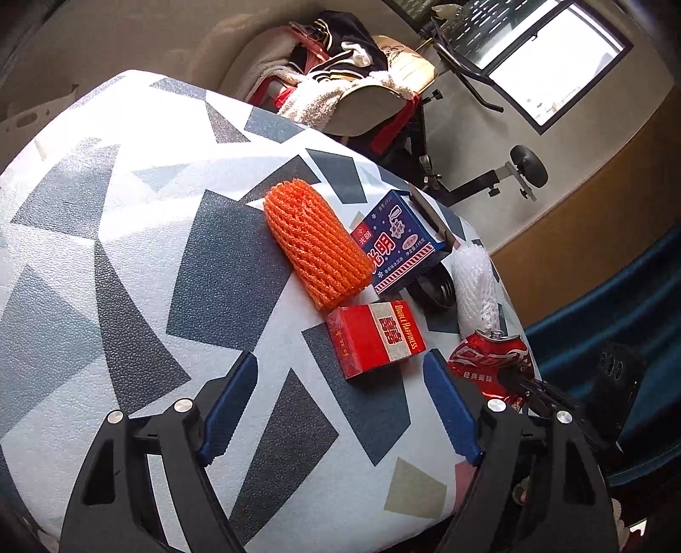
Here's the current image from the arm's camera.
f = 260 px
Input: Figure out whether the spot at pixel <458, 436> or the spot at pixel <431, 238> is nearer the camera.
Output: The spot at pixel <458, 436>
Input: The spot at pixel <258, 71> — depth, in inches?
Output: 25.4 inches
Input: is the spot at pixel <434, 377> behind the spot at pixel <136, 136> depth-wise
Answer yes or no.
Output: No
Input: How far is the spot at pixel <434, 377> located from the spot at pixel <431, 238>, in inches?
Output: 6.2 inches
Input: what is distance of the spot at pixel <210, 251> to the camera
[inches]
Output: 7.6 inches
